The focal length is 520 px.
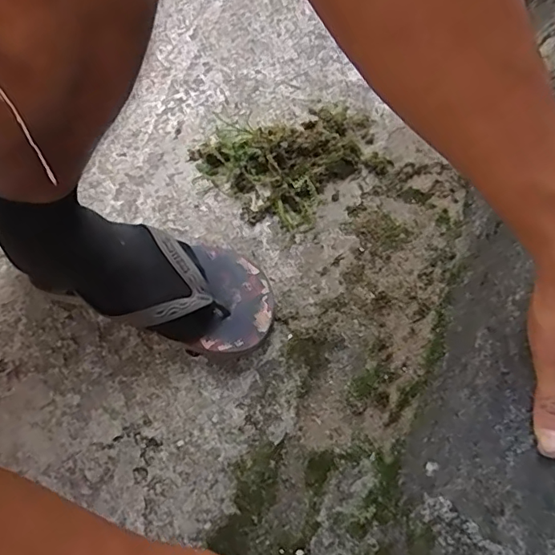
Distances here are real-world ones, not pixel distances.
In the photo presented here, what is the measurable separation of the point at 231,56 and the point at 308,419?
0.48m

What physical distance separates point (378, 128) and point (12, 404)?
1.621 ft

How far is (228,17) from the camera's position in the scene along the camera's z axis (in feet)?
2.39

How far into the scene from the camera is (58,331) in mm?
518

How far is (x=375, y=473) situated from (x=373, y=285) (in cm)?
18.4

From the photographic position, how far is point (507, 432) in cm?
34.2

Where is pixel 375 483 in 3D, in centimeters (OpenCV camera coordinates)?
(8.1, 16.9, 42.5)

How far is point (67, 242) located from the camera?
1.553ft

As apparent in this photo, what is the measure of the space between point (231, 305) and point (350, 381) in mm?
134

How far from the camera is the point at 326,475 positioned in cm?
44.0

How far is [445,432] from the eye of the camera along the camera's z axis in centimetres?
39.9

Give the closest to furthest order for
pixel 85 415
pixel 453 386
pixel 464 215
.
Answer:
pixel 453 386
pixel 85 415
pixel 464 215

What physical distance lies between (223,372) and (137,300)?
10.5cm

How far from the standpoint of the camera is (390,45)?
0.22 m

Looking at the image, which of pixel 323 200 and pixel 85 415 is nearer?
pixel 85 415

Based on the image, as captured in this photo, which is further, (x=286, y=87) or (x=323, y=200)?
(x=286, y=87)

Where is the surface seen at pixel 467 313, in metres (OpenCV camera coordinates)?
(0.167, 0.031, 0.456)

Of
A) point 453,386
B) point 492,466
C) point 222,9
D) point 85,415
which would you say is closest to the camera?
point 492,466

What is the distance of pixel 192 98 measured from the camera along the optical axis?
660mm

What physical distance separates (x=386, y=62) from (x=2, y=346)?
457mm

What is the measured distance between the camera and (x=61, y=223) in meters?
0.47

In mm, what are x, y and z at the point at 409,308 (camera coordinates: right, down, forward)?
(130, 31, 512)

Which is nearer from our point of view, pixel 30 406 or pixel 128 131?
pixel 30 406
